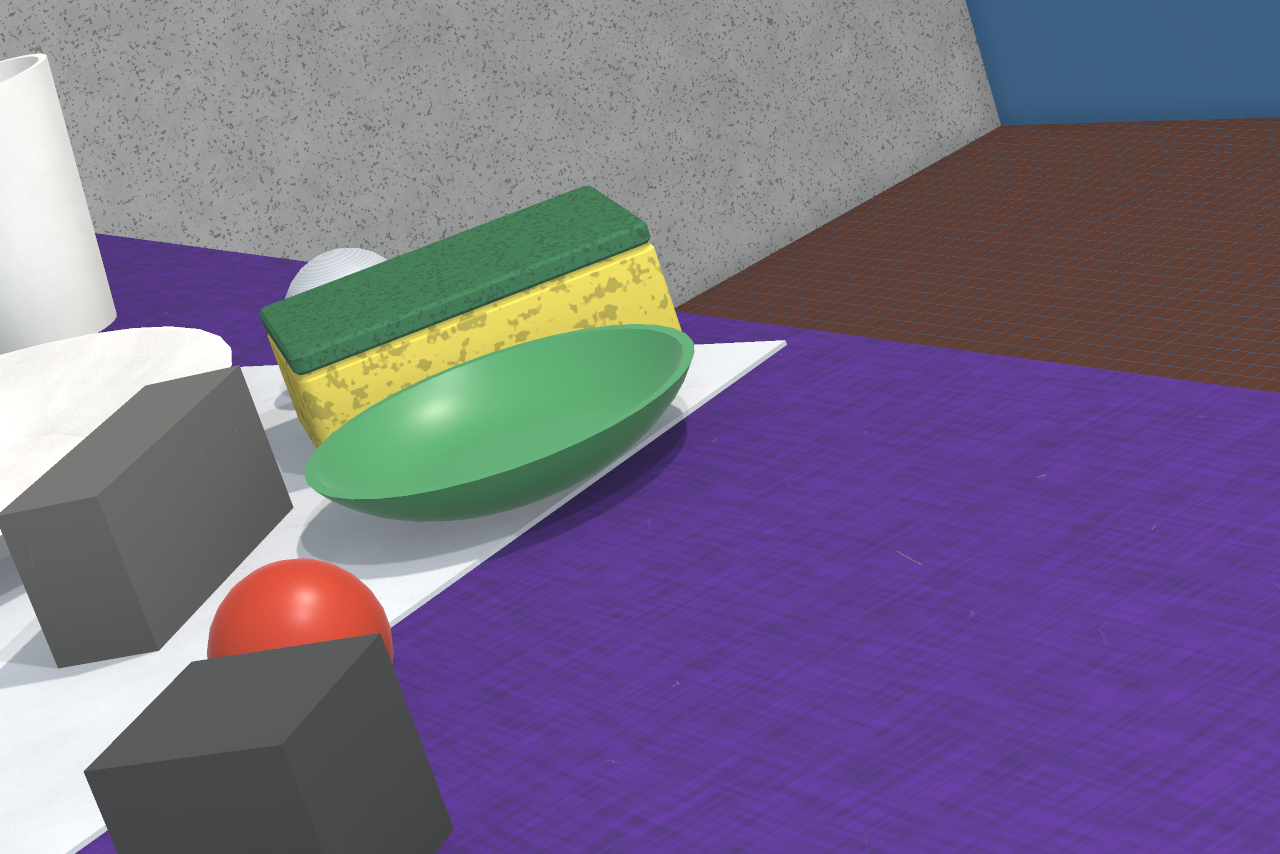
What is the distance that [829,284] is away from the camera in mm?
4203

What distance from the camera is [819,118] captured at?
448.8 cm

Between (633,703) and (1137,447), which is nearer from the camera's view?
(633,703)

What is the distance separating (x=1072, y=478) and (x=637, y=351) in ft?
0.55

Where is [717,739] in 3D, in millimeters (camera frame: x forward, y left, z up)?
(576, -15, -61)

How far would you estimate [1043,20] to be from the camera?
4.55 m

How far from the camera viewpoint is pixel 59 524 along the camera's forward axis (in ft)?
2.35

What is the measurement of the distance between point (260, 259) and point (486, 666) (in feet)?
1.55

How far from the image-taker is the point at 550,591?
2.233 ft

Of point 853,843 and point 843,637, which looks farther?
point 843,637

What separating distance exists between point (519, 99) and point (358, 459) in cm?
340.4

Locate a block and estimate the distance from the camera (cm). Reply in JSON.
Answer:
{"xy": [274, 760], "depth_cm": 52.8}

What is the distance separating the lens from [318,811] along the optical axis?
53.3 centimetres

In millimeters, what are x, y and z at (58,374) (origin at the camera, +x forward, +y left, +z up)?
(961, 189, 17)

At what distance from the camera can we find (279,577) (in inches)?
24.62

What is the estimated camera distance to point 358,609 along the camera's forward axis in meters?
0.62

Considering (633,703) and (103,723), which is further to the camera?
(103,723)

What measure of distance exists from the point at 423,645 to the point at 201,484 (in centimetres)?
10.8
